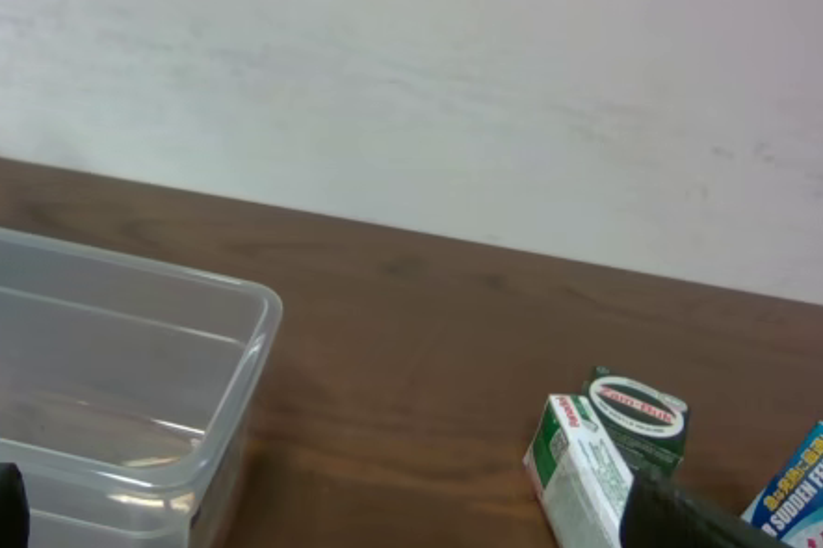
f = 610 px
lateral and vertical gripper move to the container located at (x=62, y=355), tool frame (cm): 14.7 left and 9.8 down
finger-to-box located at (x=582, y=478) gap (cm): 22.9
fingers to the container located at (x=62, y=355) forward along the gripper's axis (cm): 21.8
